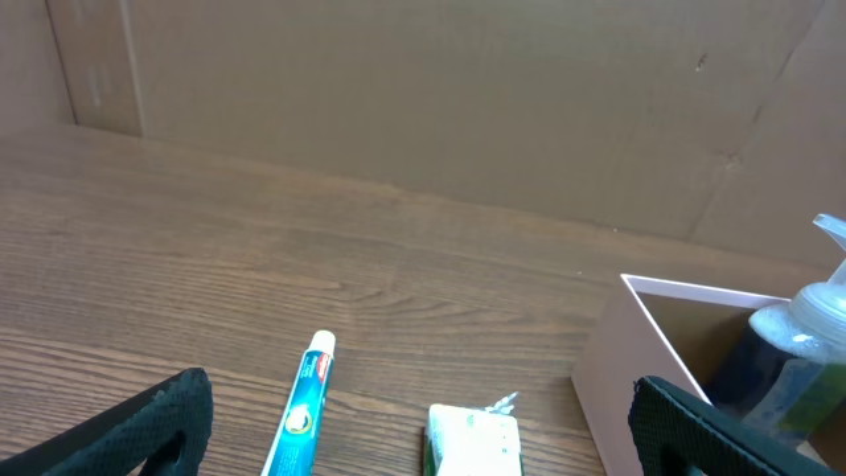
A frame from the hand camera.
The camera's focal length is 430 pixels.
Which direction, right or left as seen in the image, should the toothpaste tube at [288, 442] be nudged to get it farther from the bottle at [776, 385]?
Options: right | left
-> left
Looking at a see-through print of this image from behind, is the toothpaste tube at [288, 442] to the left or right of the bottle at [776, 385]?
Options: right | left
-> right
